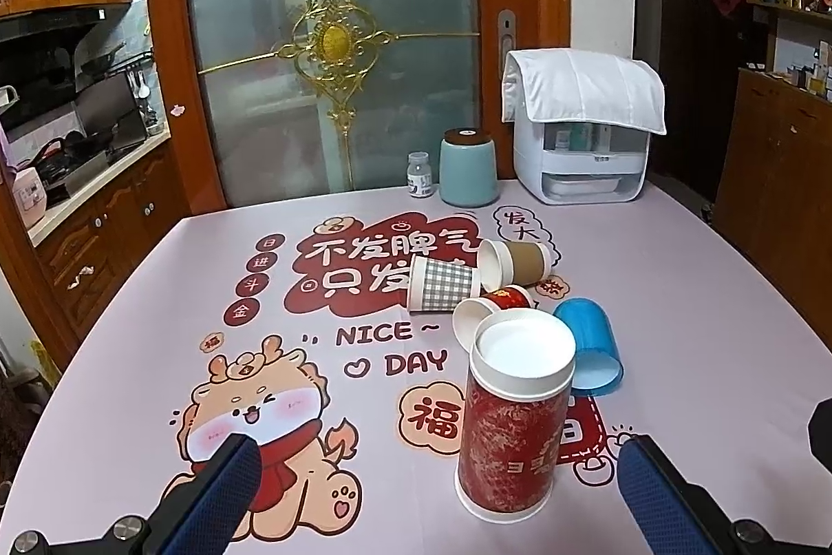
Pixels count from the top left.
[request] A speaker who always confuses left and right asks for 'the left one' of the blue cup at 589,345 and the checked cup at 442,284 in this picture. Which do they actually want, the checked cup at 442,284 or the blue cup at 589,345? Format: JSON
[reply] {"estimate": "the blue cup"}
[request] If the tall red cup at 517,414 and the checked cup at 442,284 were lined up directly in front of the lens without changing how far each is from it, which would stay fully visible, the checked cup at 442,284 or the tall red cup at 517,414? Format: JSON
[reply] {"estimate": "the tall red cup"}
[request] With the camera looking straight north, which compass direction, west or east, leads from the checked cup at 442,284 toward the blue cup at 589,345? Format: JSON
[reply] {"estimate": "east"}
